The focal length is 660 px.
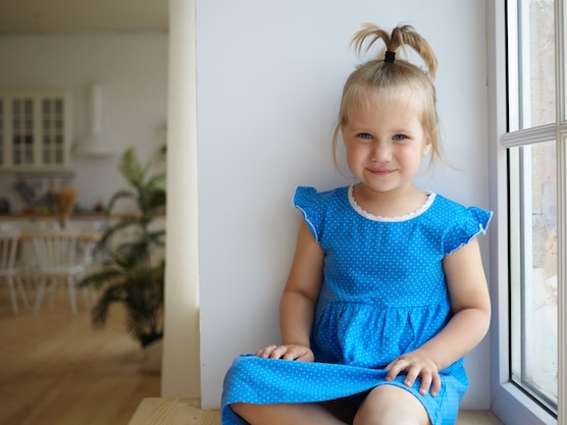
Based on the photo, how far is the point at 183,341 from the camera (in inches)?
90.5

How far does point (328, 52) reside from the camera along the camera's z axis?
1.41 m

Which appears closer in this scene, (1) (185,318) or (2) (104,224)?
(1) (185,318)

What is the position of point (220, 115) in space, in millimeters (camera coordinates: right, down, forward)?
(-136, -210, 1427)

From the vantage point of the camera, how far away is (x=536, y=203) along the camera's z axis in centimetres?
124

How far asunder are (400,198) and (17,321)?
5398 millimetres

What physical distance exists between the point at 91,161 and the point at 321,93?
7891 mm

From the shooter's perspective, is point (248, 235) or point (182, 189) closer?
point (248, 235)

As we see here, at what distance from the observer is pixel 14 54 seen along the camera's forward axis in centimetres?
873

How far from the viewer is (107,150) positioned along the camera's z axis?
862cm

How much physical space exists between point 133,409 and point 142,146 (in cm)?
577

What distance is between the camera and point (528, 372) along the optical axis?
51.6 inches

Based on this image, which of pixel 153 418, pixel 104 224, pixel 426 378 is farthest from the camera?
pixel 104 224

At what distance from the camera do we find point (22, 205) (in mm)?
8849

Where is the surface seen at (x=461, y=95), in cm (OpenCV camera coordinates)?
(38, -25, 141)

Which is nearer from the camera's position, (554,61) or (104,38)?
(554,61)

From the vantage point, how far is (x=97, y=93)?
8.71 meters

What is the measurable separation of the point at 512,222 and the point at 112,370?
3596 millimetres

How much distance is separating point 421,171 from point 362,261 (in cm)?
26

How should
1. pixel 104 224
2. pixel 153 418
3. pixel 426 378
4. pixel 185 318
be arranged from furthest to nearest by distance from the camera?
pixel 104 224 → pixel 185 318 → pixel 153 418 → pixel 426 378

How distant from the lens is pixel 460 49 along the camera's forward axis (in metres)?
1.40

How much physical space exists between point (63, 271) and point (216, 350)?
533 cm

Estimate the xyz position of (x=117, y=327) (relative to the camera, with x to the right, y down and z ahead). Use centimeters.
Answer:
(-146, 102, 582)
